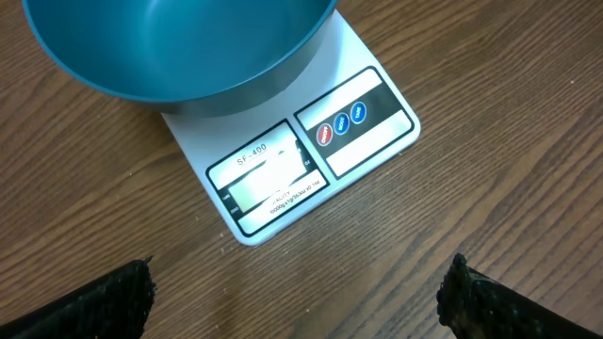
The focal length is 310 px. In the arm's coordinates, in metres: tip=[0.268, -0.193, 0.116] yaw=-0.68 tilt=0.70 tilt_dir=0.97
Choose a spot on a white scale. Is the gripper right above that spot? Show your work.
White scale: pixel (277, 155)
Where the gripper would land: (312, 259)
Gap right in the image ≈ -0.024 m
Gap up in the image ≈ 0.069 m
Image right, in the arm's axes = (cos(yaw), sin(yaw)) = (cos(-0.68), sin(-0.68)) = (0.778, -0.629)
Image up, in the arm's axes = (-sin(yaw), cos(yaw)) = (0.629, 0.778)
Move = gap right × image right + gap up × image up = -0.024 × (0.778, -0.629) + 0.069 × (0.629, 0.778) = (0.025, 0.069) m
New position = tip + move = (0.268, -0.193) + (0.025, 0.069) = (0.293, -0.124) m
Distance to move = √(0.025² + 0.069²) = 0.073 m
Lined up (within 0.02 m)? 0.073 ≥ 0.02, so no
